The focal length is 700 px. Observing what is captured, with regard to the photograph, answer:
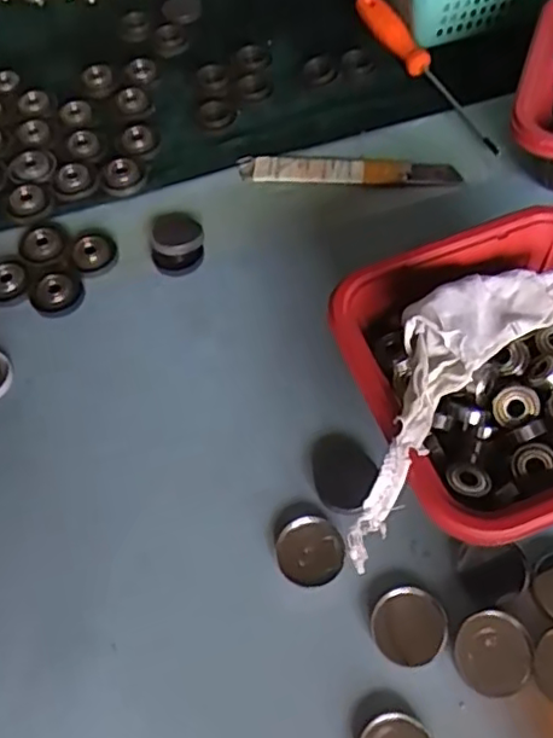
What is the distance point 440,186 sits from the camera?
0.464 metres

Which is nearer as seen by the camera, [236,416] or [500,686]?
[500,686]

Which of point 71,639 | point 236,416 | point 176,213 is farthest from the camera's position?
point 176,213

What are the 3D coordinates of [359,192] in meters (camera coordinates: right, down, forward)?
(0.056, -0.119, 0.470)

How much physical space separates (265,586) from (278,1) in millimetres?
453

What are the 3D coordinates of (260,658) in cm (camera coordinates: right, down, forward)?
(-0.7, 13.4, 32.5)

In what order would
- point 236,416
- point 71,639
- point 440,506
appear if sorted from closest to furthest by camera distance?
point 440,506, point 71,639, point 236,416

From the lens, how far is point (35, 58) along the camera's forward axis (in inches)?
22.49

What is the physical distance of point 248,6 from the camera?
1.827 ft

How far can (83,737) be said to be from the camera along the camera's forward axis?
317 millimetres

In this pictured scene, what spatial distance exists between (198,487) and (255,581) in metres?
0.060

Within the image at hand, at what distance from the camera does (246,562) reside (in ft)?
1.145

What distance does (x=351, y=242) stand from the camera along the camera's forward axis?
0.449 metres

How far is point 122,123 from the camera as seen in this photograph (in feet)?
1.673

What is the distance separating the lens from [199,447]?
385 millimetres

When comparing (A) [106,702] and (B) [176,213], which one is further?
(B) [176,213]

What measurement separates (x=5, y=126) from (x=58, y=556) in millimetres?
328

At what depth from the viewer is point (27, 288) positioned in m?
0.442

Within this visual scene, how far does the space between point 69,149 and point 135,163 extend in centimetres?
5.1

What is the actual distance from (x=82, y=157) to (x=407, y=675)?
1.282 feet

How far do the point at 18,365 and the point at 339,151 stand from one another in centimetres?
25.5

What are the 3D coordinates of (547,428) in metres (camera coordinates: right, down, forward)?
(0.129, 0.028, 0.329)

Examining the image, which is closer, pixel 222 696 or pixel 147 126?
pixel 222 696
